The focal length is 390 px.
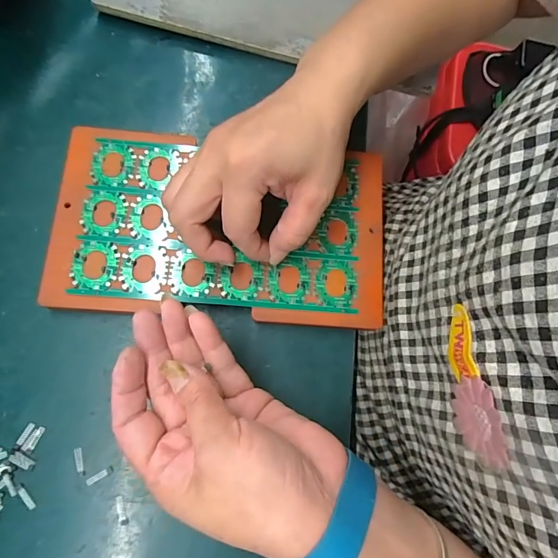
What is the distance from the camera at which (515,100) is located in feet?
0.668

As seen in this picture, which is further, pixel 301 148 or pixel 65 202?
pixel 65 202

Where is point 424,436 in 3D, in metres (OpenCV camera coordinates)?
(0.084, 0.091, 0.227)

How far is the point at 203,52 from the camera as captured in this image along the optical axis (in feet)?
1.129

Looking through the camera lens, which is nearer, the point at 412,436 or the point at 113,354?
the point at 412,436

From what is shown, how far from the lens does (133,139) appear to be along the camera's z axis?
0.987 ft

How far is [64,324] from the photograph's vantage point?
283 millimetres

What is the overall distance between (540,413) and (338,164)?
6.30 inches

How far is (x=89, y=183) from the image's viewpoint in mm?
290

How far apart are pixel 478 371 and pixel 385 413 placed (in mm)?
132

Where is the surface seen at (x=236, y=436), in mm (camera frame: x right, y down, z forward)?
(-19, 72, 179)

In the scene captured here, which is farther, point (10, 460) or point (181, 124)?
point (181, 124)

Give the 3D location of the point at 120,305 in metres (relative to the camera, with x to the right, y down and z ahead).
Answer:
(-0.109, 0.018, 0.271)

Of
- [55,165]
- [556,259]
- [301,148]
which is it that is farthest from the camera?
[55,165]

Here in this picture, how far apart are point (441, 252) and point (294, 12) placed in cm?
26.3

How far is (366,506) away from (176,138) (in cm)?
27.3

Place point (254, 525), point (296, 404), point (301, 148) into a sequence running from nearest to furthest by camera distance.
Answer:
point (254, 525) → point (301, 148) → point (296, 404)

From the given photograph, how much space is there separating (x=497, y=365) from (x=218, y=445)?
12.6 centimetres

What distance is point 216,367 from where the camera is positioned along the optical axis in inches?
8.87

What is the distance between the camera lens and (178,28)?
33.3cm

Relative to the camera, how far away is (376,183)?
0.306 metres

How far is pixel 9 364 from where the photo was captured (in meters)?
0.272

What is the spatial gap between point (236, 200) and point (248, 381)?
0.105m
